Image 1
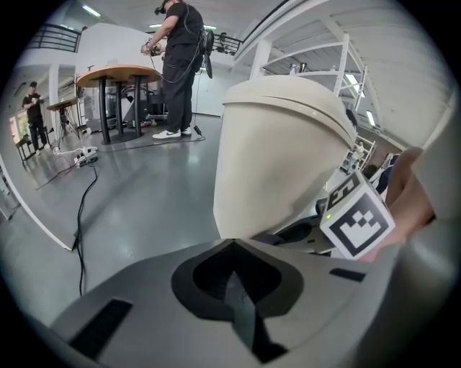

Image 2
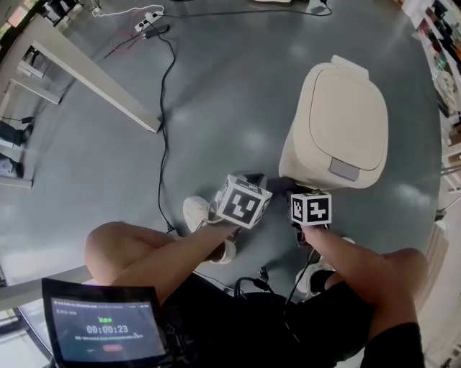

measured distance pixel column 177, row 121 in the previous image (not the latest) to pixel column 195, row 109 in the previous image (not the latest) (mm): 4938
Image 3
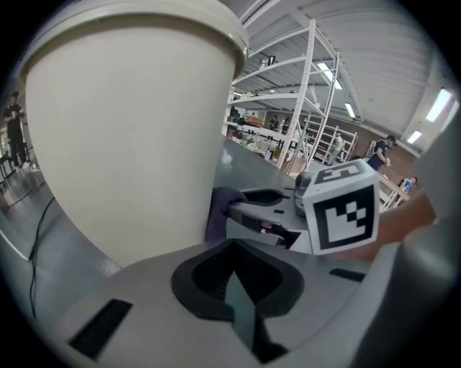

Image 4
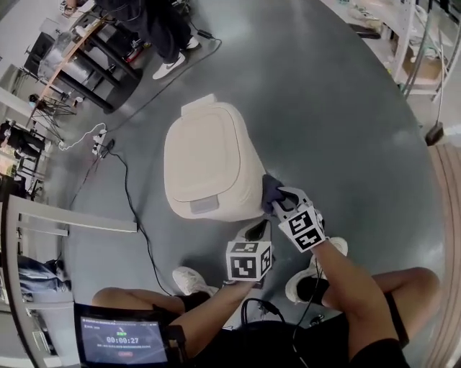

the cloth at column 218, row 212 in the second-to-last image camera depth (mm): 154
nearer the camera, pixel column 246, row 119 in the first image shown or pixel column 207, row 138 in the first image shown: pixel column 246, row 119 in the first image shown
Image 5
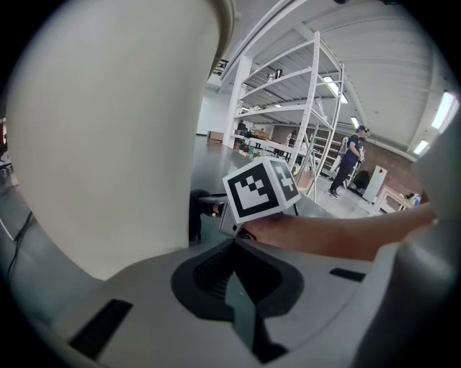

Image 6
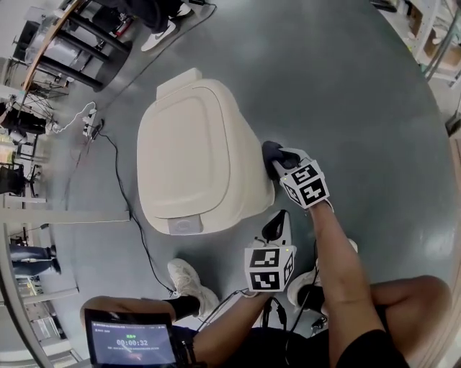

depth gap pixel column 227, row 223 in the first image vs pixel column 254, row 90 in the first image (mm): 170
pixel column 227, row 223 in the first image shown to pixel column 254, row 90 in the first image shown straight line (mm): 287
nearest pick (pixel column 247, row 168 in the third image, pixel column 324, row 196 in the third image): pixel column 324, row 196 in the third image
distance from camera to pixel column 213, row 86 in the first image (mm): 4111
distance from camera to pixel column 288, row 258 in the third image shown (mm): 70
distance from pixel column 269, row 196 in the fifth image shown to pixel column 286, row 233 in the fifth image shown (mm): 60
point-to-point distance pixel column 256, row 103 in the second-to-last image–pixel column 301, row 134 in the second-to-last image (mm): 1913
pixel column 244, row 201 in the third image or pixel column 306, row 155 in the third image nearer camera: pixel column 244, row 201 in the third image
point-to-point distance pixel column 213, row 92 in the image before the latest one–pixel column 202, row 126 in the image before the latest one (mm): 1889
